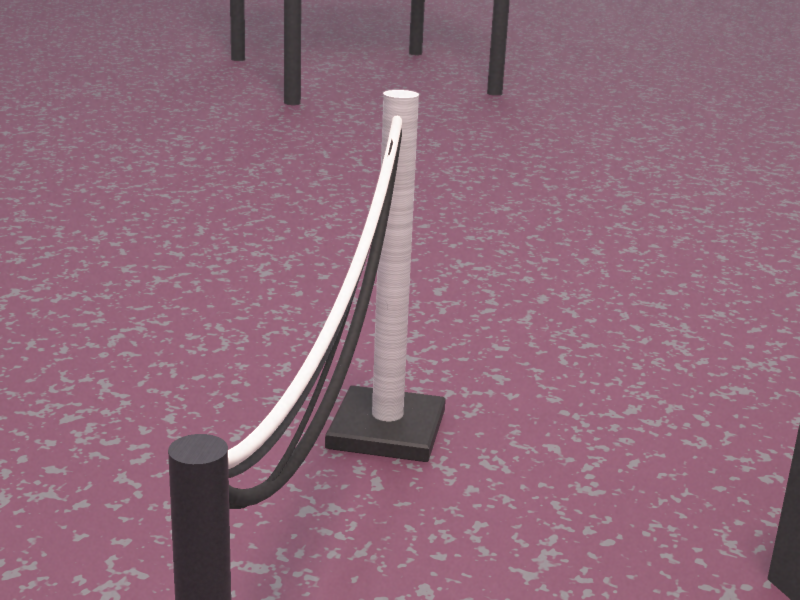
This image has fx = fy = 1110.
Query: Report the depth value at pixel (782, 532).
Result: 27.6 in.
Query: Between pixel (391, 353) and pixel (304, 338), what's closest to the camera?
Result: Pixel (391, 353).
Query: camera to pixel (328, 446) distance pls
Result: 33.2 in.
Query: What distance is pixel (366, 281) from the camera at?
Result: 28.5 in.
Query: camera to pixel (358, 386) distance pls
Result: 35.8 in.
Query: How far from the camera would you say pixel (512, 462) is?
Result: 33.0 in.
